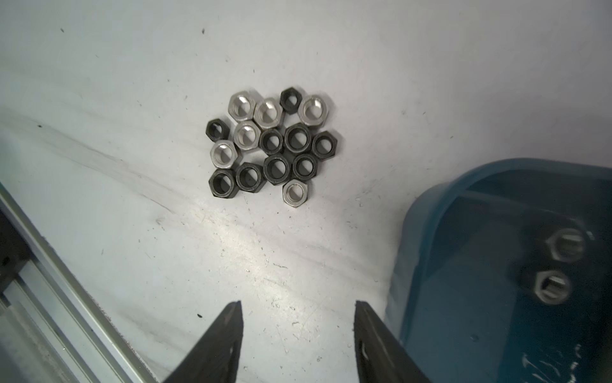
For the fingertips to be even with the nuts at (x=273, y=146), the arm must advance 4.8 inches.
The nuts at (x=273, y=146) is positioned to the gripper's left.
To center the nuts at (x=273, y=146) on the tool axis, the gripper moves 1.0 inches left and 1.5 inches up.
